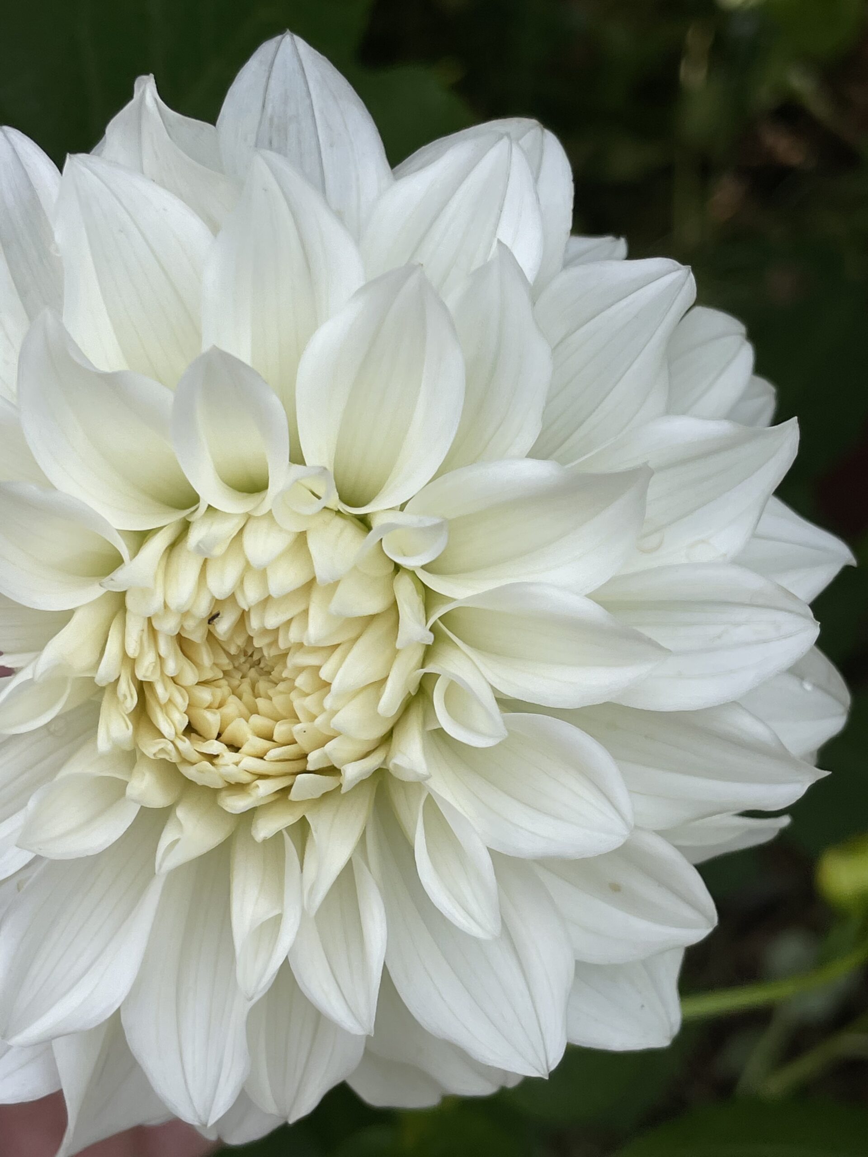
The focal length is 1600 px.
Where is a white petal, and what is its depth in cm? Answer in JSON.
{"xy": [277, 275], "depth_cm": 19.1}
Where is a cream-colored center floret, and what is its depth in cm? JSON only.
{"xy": [261, 656], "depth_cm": 20.5}
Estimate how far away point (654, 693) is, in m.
0.197
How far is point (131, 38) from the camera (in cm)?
26.6
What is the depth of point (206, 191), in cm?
19.8
